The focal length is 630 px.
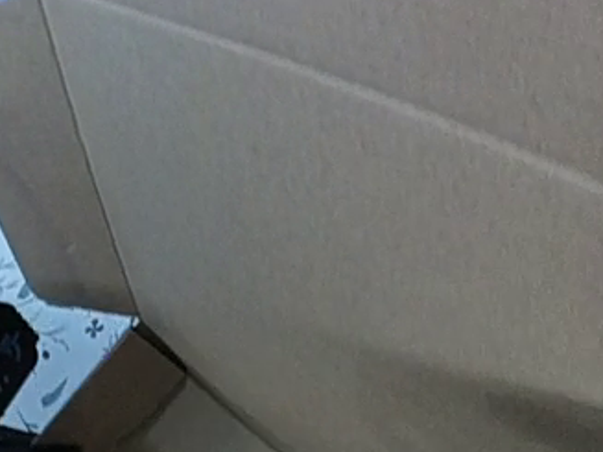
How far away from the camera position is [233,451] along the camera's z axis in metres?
0.331

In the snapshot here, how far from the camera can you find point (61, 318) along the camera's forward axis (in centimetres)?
42.4

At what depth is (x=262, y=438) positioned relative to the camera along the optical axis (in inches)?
12.62

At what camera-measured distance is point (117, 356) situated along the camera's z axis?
31.3 cm

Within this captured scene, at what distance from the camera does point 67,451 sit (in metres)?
0.310

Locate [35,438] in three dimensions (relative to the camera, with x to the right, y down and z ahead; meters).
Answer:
(-0.134, 0.112, 0.293)

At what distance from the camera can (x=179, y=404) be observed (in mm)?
354

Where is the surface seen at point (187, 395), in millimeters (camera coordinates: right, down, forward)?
(-65, 100, 356)

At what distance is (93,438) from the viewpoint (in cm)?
33.0

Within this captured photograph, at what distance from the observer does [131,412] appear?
1.116 feet
